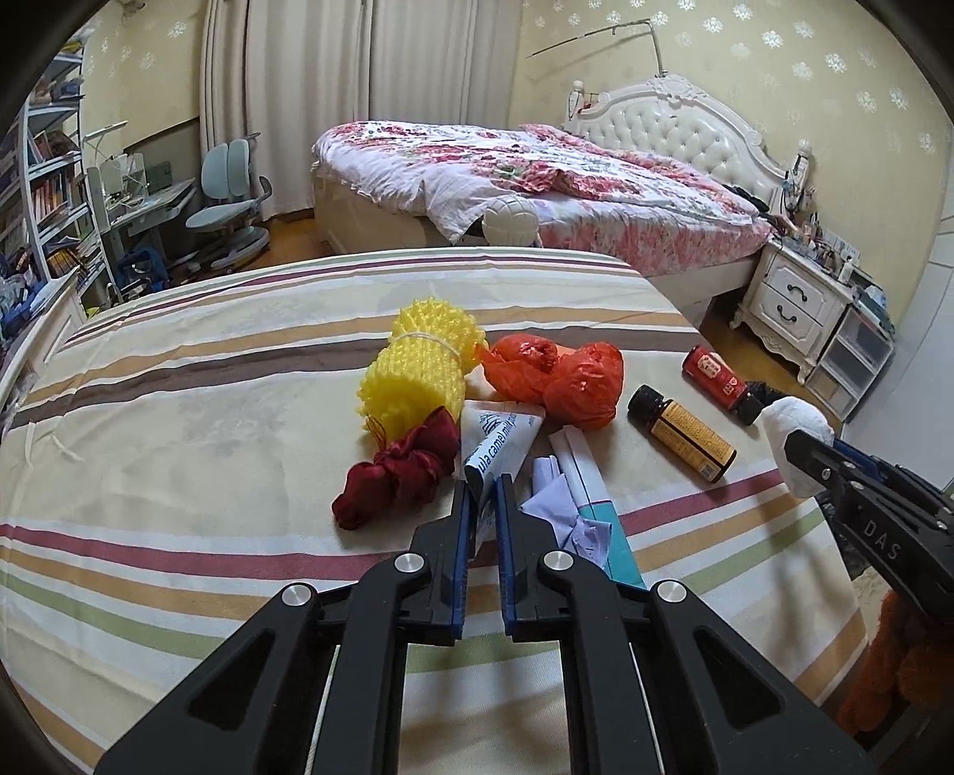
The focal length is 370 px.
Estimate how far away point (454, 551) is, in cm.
8.7
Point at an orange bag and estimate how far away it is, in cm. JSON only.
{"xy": [578, 386], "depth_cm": 16.9}
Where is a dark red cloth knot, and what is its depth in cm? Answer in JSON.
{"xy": [405, 472], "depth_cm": 14.3}
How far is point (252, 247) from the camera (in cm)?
175.3
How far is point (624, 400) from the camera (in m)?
0.221
